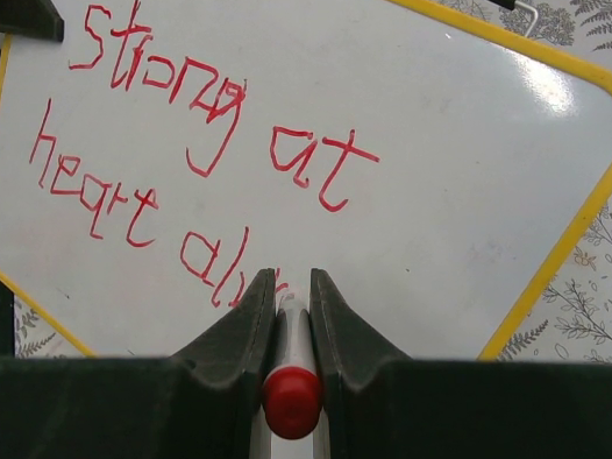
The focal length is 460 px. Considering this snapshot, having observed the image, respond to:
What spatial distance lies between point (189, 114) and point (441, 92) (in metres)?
0.133

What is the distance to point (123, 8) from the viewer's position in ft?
0.835

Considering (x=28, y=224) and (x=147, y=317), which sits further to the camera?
(x=28, y=224)

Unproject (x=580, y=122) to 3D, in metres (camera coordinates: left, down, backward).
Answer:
(-0.105, -0.041, -0.174)

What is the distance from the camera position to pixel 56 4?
27.6cm

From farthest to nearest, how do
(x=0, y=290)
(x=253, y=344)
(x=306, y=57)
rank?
1. (x=0, y=290)
2. (x=306, y=57)
3. (x=253, y=344)

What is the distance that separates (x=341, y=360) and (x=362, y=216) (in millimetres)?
138

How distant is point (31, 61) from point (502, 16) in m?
0.391

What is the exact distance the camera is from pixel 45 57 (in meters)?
0.286

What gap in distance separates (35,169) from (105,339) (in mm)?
124

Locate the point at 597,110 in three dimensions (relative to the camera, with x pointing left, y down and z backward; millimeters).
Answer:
(-110, -45, -171)

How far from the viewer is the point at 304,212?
0.744ft

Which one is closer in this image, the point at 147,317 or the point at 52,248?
the point at 147,317

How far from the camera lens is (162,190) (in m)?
0.262

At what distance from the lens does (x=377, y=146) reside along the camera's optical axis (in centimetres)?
20.7

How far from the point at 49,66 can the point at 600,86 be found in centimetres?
30.2

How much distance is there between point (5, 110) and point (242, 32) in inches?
7.68

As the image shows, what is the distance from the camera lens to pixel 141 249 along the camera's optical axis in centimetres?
27.5

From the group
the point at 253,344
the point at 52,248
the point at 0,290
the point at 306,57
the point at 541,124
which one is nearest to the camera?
the point at 253,344

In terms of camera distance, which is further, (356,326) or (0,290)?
(0,290)

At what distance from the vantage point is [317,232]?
22.5 centimetres

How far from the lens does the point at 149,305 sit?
0.279 m

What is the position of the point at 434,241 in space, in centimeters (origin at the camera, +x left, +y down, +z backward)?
(-5.6, 0.5, -20.2)
